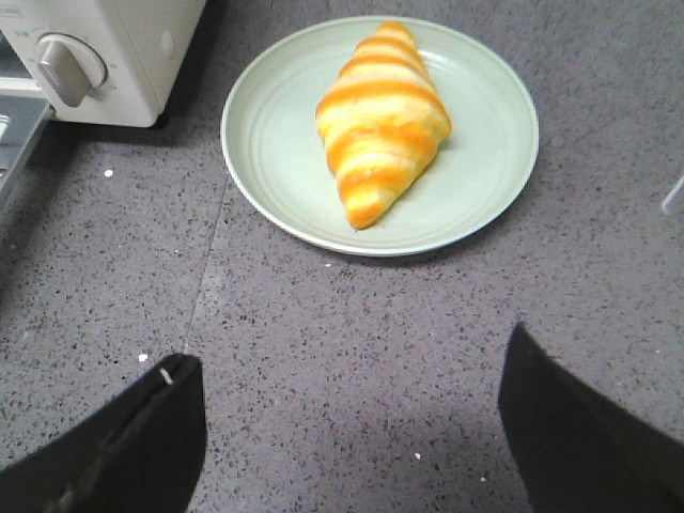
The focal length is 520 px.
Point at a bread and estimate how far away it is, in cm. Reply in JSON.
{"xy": [382, 117], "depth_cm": 30.5}
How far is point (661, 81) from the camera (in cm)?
37.8
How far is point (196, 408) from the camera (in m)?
0.11
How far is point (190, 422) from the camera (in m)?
0.11
